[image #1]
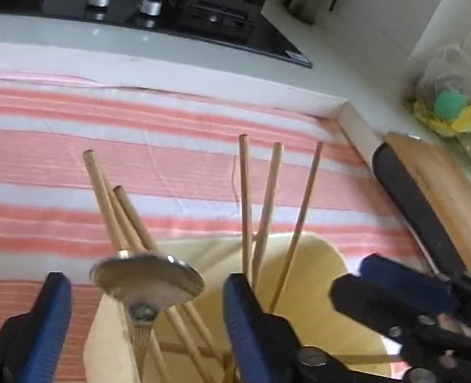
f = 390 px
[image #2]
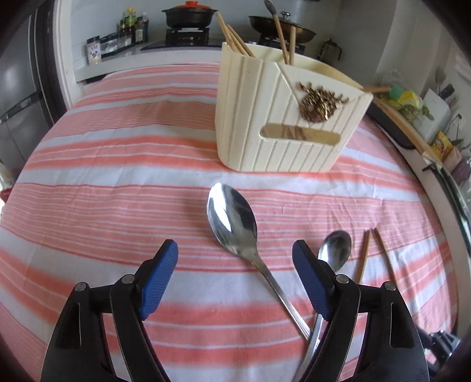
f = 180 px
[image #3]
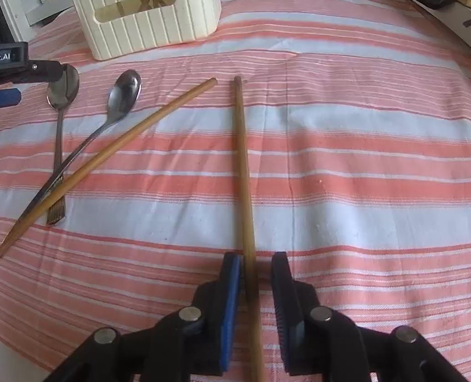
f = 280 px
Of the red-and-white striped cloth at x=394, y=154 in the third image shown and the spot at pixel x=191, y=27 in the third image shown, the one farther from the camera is the spot at pixel x=191, y=27 in the third image shown.
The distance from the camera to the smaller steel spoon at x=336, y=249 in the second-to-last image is 14 centimetres.
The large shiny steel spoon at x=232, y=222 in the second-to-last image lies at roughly 15 centimetres from the camera.
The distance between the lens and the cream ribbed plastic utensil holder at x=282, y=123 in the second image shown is 16 centimetres.
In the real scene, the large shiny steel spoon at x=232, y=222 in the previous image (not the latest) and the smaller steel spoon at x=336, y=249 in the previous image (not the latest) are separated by 10 centimetres, point to point.
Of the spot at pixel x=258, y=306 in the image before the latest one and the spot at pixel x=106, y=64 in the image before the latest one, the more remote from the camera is the spot at pixel x=106, y=64 in the image before the latest one.
